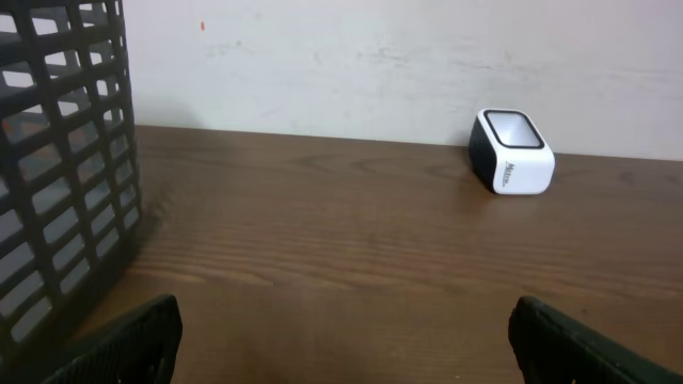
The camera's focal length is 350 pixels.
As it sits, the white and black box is 86 mm tall.
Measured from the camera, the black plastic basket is 229 mm away.
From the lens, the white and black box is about 461 mm away.
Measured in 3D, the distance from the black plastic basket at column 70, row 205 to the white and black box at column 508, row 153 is 468 mm.
